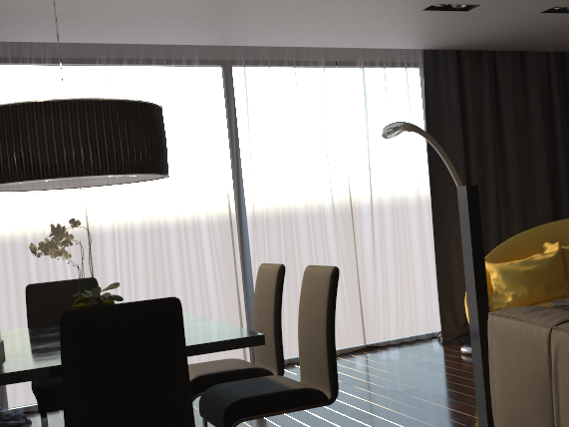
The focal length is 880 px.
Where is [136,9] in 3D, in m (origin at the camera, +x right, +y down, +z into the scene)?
(-0.86, -1.20, 5.37)

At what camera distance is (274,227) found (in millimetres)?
7190

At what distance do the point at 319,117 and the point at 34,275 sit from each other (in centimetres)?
258

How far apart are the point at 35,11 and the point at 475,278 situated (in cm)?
295

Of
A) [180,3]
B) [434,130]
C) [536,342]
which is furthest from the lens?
[434,130]

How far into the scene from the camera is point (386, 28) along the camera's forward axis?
251 inches

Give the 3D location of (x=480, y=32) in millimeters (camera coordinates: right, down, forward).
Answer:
(1530, -1412, 6745)

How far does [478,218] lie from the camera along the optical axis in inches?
173

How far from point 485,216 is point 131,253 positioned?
311cm

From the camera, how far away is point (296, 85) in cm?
730

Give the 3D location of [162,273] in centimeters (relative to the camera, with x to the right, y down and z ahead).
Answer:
(-91, 46, 679)

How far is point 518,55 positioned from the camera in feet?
26.1

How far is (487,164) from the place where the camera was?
7.69 metres

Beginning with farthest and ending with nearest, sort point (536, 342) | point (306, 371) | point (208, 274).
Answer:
point (208, 274) > point (306, 371) > point (536, 342)

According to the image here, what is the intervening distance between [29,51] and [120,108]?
10.6 ft

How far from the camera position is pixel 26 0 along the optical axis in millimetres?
5025

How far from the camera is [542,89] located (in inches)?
318

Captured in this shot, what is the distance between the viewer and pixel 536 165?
790 cm

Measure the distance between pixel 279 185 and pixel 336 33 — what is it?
1427 millimetres

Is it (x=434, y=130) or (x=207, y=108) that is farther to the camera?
(x=434, y=130)

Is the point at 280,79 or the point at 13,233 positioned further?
the point at 280,79

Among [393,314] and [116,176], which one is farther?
[393,314]

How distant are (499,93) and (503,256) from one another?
196 cm
